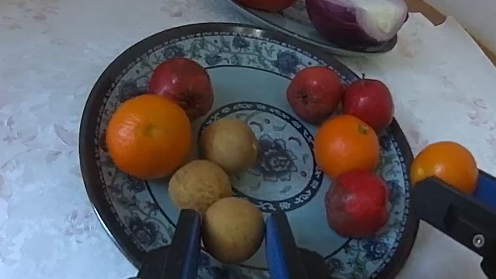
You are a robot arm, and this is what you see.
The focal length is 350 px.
- Suppose we store range-from-camera for the cut red onion and the orange @ (147, 137). Which gets the minimum of the two ranges, the cut red onion or the orange @ (147, 137)?
- The orange.
- If a scanner read this picture from top to bottom, which of the orange @ (147, 137) or the cut red onion would get scanned last?
- The orange.
- After turning this image 90 degrees to the left, is the orange @ (147, 137) in the top or bottom half?
- Bottom.
- If the cut red onion and the orange @ (147, 137) were accidentally swapped, on which side of the cut red onion would the orange @ (147, 137) then be, right or left?
- Right.
- To tow the cut red onion toward the nearer side edge of the picture, do you pull it left?
- No.
- Starting a slow upward pan at the bottom of the picture, which would a viewer see before the other: the cut red onion or the orange @ (147, 137)?
- The orange.
